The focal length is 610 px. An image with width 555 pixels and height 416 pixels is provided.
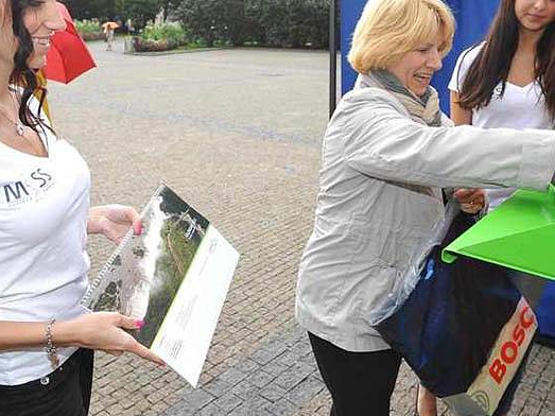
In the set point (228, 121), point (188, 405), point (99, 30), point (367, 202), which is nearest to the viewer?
point (367, 202)

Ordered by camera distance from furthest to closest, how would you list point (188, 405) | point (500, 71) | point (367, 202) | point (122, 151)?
point (122, 151), point (188, 405), point (500, 71), point (367, 202)

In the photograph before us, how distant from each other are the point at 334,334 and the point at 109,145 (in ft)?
21.8

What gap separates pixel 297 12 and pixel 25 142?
24.7m

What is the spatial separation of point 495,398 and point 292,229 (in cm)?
325

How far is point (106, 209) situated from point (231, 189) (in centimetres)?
441

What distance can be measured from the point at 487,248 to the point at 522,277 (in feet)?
2.12

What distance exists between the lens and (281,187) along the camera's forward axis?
6172mm

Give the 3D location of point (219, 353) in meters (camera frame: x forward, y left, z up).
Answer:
(3.23, 0.31, -0.76)

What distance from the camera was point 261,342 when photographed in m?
3.35

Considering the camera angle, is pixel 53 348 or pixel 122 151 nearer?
pixel 53 348

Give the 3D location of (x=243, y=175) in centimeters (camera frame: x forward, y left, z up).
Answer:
(657, 37, 35)

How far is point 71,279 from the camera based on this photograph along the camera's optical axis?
1338 mm

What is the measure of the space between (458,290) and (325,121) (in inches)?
326

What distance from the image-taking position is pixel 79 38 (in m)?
3.65

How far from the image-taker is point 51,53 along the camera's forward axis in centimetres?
380

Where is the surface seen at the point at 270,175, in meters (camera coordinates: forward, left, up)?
(6.58, 0.08, 0.35)

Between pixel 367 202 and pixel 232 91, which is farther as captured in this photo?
pixel 232 91

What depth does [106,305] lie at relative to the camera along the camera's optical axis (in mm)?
1254

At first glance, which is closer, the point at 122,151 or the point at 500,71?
the point at 500,71

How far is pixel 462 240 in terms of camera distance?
3.53 ft

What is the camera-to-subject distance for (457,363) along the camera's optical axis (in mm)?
1605

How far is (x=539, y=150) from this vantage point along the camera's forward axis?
3.90ft
